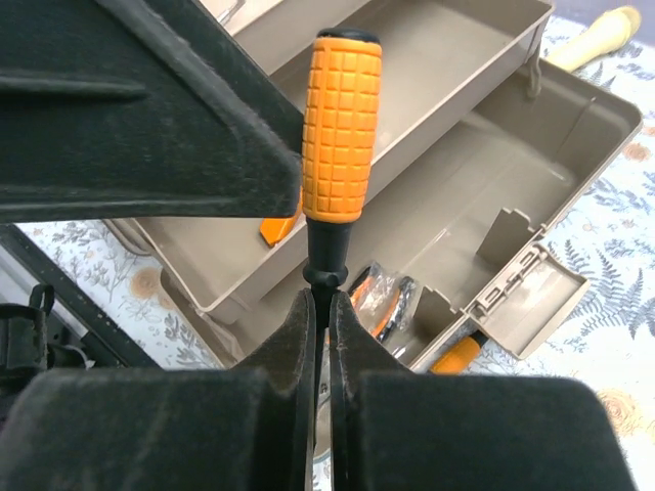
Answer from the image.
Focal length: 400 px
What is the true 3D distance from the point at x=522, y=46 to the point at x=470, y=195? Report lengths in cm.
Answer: 16.8 centimetres.
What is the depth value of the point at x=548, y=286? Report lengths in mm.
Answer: 321 millimetres.
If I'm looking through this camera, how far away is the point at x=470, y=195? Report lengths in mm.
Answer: 463 millimetres.
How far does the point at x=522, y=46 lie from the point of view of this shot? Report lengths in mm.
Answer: 337 millimetres.
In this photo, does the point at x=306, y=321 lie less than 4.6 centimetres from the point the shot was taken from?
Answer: No.
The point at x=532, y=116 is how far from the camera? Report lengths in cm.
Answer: 44.4 centimetres.
